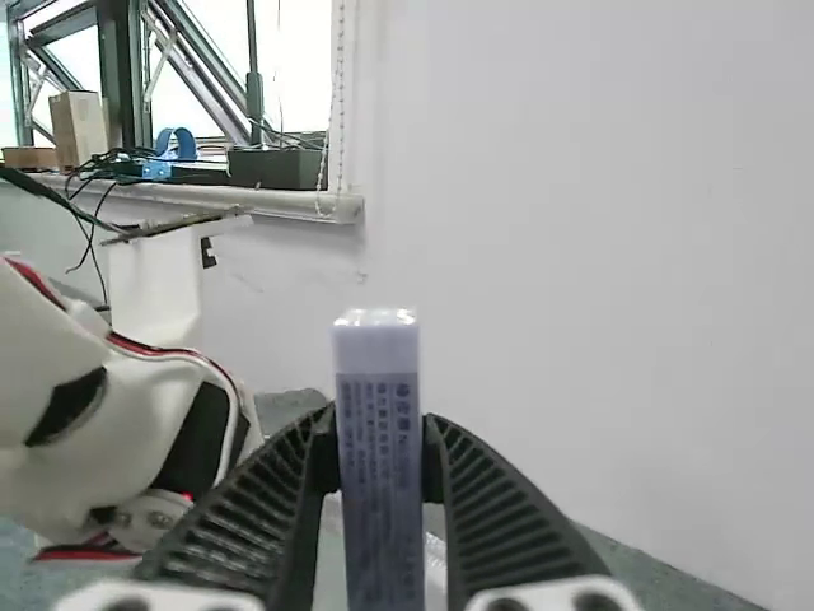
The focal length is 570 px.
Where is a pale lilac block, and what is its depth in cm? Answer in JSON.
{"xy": [378, 383], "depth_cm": 11.2}
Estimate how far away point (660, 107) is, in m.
0.429
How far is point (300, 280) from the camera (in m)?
0.754
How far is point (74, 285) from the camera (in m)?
1.389
